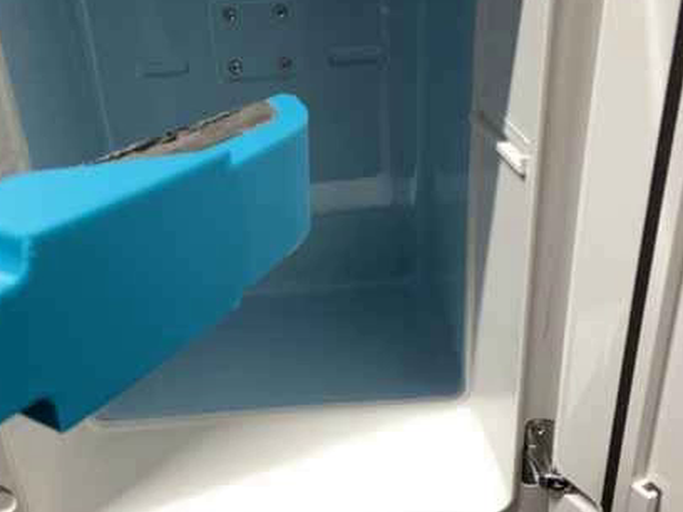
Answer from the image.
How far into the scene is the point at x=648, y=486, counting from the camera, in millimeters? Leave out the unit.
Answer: 267
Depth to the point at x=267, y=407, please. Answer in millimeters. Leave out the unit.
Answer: 400
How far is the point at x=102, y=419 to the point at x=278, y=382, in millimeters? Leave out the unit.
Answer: 98
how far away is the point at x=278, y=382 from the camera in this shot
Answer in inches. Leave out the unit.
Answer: 16.5
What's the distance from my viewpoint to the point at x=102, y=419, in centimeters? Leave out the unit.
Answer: 39.4
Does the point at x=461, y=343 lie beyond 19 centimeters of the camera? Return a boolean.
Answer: True
